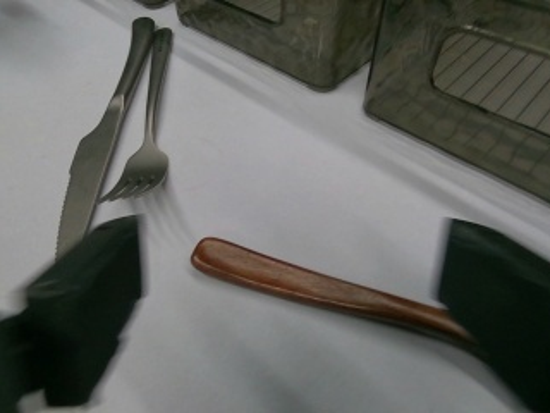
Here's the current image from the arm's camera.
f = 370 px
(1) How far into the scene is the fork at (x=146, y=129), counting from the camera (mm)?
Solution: About 210 mm.
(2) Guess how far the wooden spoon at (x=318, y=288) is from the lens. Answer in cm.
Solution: It's about 14.5 cm away.
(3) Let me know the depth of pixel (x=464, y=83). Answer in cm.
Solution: The depth is 23.1 cm.
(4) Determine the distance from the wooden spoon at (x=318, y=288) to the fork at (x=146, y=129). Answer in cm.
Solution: The distance is about 13.4 cm.
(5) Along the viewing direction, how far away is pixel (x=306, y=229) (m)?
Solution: Pixel (x=306, y=229) sits about 0.168 m away.
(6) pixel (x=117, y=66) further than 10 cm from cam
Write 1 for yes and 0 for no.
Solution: 1
